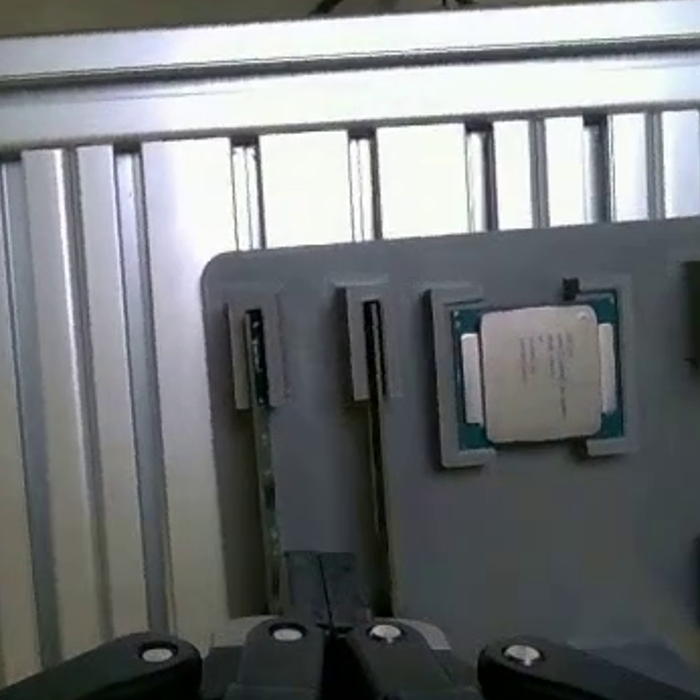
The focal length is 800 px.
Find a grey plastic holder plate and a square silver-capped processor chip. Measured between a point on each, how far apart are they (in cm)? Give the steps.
Grey plastic holder plate: pixel (557, 541), depth ≈ 27.0 cm
Square silver-capped processor chip: pixel (545, 373), depth ≈ 25.2 cm
Offset in the image plane ≈ 5.8 cm
Depth offset = 27.0 - 25.2 = 1.8 cm
Straight-line distance = √(offset in the image plane² + depth offset²) = √(5.8² + 1.8²) = 6.1 cm
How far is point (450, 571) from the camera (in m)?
0.271
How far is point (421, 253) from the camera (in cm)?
26.5
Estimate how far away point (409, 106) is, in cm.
26.9
